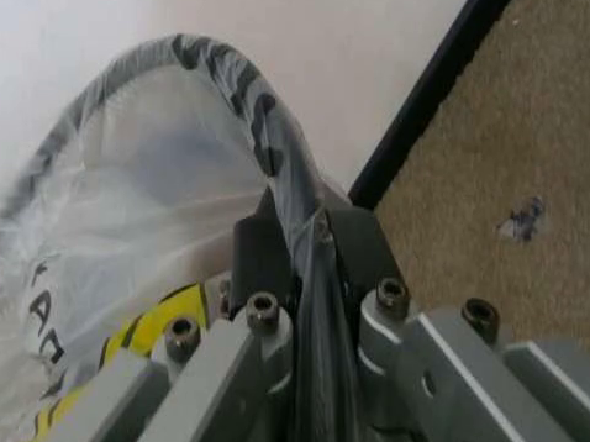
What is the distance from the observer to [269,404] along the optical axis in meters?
0.089

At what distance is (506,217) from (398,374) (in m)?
0.423

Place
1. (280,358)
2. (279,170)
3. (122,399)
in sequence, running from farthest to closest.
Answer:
1. (279,170)
2. (280,358)
3. (122,399)

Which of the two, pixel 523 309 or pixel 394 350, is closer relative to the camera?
pixel 394 350

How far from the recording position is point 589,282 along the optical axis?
40.0 cm

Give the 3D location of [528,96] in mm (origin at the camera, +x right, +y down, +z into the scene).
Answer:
(256, -103, 468)

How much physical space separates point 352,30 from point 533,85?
207mm

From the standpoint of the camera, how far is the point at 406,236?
1.767 ft

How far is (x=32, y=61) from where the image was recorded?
31.1 centimetres

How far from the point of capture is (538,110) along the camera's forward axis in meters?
0.459

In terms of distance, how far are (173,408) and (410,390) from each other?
0.165 ft

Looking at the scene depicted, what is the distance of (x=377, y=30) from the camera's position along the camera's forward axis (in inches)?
17.64

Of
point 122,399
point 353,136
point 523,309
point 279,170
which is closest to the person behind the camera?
point 122,399

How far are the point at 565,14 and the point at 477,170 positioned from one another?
0.496 feet

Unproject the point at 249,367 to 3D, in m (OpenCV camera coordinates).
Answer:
(-0.009, 0.021, 0.079)

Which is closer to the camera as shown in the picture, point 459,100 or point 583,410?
point 583,410

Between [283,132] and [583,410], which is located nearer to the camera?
[583,410]

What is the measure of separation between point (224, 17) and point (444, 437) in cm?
34.9

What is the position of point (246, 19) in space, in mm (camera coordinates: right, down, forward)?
(-48, -145, 378)

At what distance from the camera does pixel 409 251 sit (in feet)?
1.745

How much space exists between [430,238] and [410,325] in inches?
17.78

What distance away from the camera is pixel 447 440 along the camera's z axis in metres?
0.079

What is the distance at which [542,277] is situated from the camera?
42.6cm
